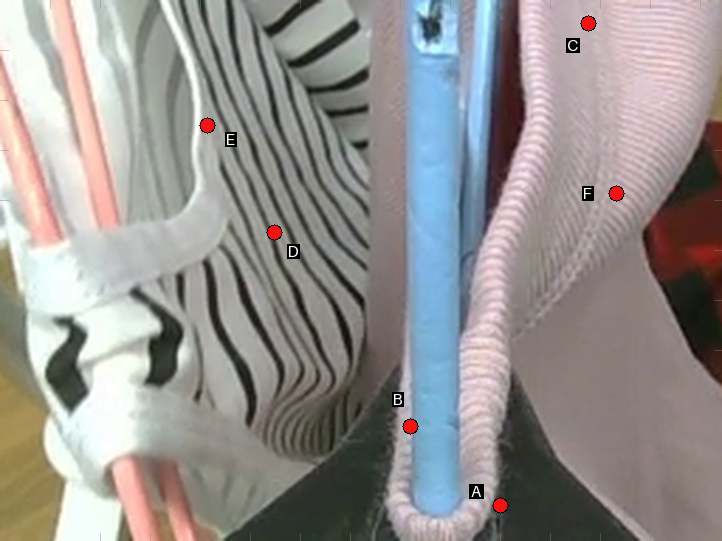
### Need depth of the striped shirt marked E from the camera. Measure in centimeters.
29.6 cm

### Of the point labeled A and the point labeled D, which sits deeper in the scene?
the point labeled D

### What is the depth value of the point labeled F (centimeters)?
15.5 cm

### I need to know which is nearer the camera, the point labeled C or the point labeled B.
the point labeled B

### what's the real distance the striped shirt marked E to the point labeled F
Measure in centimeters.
16.2 cm

